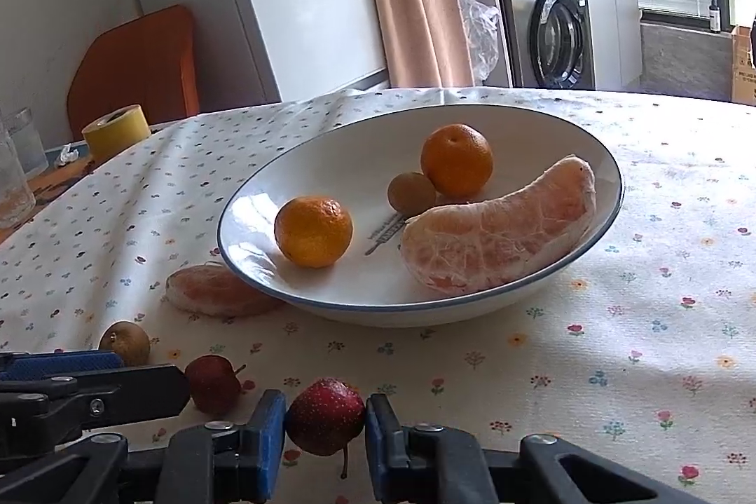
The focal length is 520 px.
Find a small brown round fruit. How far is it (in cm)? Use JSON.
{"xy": [410, 193], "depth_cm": 28.3}
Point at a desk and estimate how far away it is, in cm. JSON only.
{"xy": [733, 249], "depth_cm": 20.4}
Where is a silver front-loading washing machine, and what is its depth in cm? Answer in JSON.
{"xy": [547, 18], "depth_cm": 153.2}
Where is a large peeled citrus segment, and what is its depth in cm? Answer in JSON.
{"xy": [502, 235], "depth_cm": 20.9}
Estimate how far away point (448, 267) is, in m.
0.214
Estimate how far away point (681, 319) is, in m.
0.183
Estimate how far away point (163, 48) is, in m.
1.089
